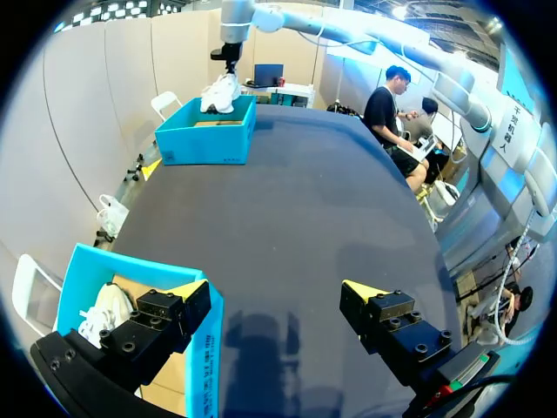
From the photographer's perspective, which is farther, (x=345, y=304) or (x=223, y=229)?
(x=223, y=229)

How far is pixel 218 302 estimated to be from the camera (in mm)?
272

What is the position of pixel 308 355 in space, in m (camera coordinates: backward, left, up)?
(-0.256, -0.057, -0.257)

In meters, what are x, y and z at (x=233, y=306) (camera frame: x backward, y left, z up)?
(-0.308, 0.081, -0.176)

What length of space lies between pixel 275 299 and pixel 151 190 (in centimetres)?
48.0

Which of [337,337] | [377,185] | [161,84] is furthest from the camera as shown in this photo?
[161,84]

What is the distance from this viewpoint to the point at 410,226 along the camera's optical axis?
466mm

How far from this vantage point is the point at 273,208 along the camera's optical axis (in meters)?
0.47

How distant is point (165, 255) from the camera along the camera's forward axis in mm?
355

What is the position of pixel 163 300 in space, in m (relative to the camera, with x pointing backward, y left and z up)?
(-0.067, 0.053, -0.040)

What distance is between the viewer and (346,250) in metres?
0.41

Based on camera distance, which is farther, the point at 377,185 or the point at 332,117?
the point at 332,117

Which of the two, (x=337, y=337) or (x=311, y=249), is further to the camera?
(x=311, y=249)

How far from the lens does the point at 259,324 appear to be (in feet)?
0.95

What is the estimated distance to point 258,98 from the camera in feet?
6.04

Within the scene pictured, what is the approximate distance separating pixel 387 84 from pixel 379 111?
314 mm

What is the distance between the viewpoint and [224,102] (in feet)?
1.56

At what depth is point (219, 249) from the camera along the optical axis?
1.254ft

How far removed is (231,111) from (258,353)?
0.64m

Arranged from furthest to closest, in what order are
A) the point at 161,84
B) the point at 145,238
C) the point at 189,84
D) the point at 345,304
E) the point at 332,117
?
the point at 189,84 → the point at 161,84 → the point at 332,117 → the point at 145,238 → the point at 345,304

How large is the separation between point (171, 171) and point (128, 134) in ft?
5.81

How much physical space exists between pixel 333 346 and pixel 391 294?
291mm

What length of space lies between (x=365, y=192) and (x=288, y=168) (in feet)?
0.87
